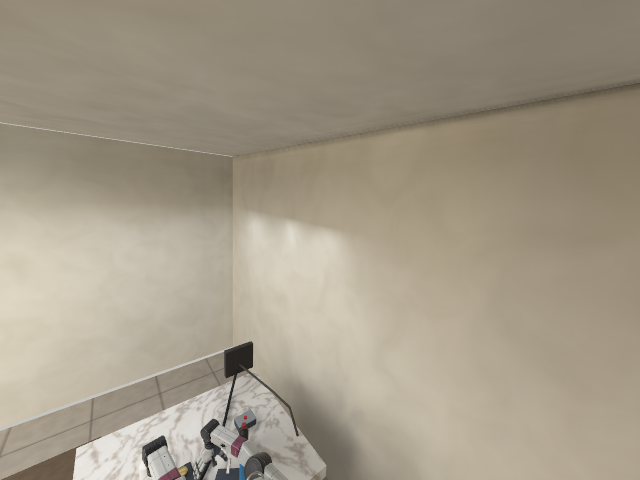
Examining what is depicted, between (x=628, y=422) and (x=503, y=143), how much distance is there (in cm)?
107.4

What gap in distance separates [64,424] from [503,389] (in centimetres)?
384.7

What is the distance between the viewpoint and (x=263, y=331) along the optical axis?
2.946m

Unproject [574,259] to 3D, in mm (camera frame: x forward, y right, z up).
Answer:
(902, 929, -71)

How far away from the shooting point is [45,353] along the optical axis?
252.2 centimetres

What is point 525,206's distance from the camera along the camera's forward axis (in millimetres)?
999

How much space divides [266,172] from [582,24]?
2.379 meters

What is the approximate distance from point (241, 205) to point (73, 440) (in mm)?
2819

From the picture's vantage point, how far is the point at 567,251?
0.915m

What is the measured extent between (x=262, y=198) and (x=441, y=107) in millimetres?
2021

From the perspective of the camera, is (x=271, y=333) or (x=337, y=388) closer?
(x=337, y=388)

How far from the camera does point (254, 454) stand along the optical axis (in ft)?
3.680

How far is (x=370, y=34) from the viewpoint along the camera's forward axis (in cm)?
62.2

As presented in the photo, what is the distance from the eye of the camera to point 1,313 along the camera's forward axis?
89.88 inches

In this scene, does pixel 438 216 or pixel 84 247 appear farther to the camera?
pixel 84 247

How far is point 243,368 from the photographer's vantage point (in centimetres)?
194.1

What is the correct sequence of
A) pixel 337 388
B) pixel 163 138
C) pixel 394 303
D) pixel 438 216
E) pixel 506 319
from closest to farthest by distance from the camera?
pixel 506 319
pixel 438 216
pixel 394 303
pixel 337 388
pixel 163 138

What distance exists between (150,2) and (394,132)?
1.191m

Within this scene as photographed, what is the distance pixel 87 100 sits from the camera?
4.295ft

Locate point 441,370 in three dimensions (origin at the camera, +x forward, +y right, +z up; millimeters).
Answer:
(1313, 645, -693)

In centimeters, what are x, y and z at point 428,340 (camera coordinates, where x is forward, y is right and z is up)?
(135.7, 59.6, -55.2)

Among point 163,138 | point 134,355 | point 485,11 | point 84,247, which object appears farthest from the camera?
point 134,355

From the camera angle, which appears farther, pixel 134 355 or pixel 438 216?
pixel 134 355
